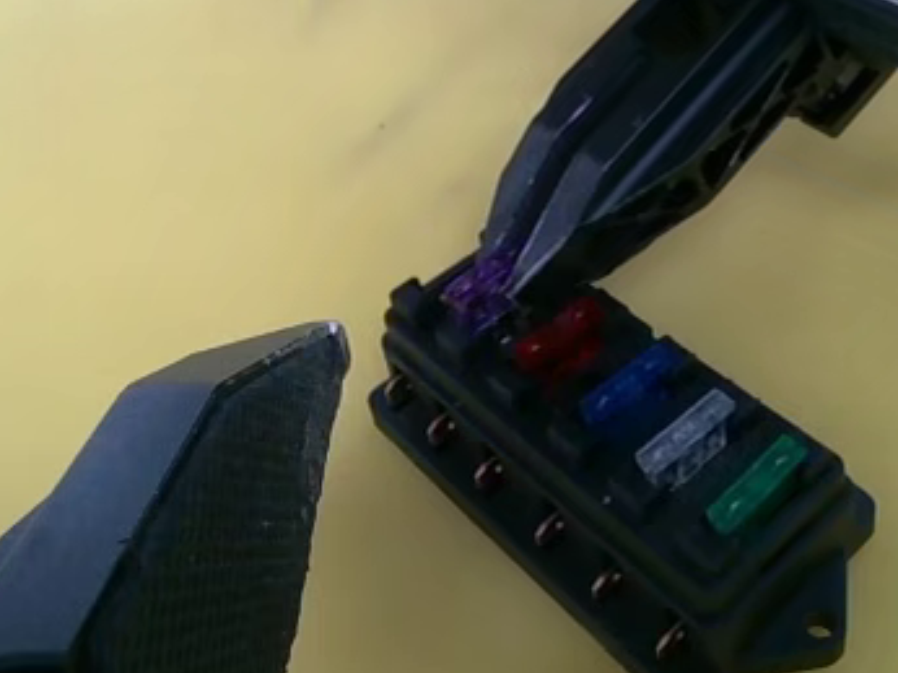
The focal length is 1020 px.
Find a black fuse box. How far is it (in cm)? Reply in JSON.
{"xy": [694, 554], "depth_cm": 15.7}
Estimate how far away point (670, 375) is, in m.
0.180
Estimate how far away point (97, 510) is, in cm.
6.4
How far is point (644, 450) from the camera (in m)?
0.170
